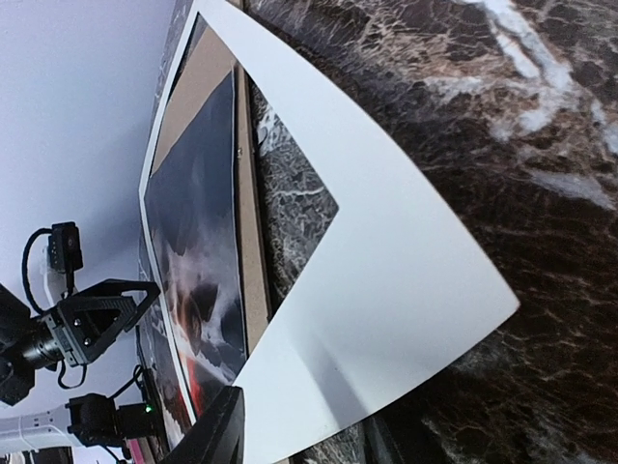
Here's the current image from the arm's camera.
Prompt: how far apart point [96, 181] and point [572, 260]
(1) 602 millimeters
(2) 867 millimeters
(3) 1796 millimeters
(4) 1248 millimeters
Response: (1) 602 millimeters

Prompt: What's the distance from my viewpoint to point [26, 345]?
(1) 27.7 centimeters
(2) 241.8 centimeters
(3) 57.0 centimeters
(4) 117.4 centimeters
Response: (1) 27.7 centimeters

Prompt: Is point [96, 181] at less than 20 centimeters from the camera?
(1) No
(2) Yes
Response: (1) No

